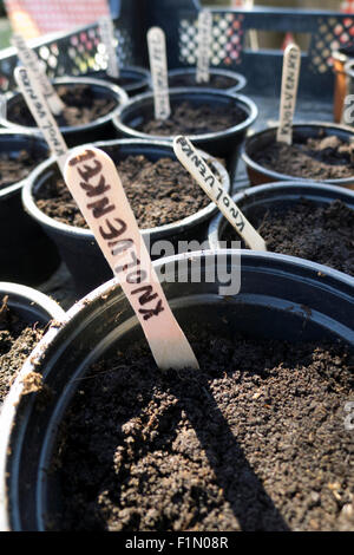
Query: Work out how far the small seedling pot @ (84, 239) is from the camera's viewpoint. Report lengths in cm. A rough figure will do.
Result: 34 centimetres
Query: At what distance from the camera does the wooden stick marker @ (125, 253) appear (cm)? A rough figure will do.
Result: 24 centimetres
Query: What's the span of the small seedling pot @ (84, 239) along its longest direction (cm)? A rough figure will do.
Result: 12 centimetres
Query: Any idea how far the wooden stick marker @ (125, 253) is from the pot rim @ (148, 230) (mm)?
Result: 87 millimetres
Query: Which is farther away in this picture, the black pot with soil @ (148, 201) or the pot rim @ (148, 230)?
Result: The black pot with soil
